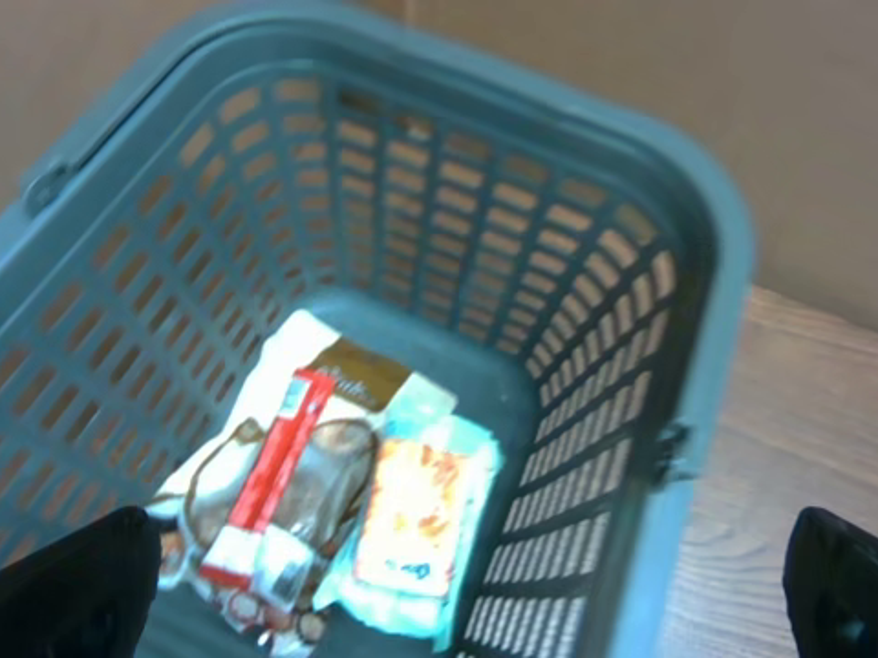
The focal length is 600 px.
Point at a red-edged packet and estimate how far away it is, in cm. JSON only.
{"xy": [229, 560], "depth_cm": 38.2}
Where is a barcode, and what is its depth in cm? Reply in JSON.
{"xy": [295, 395], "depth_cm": 45.0}
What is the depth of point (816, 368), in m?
0.578
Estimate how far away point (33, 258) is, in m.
0.252
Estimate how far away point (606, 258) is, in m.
0.345
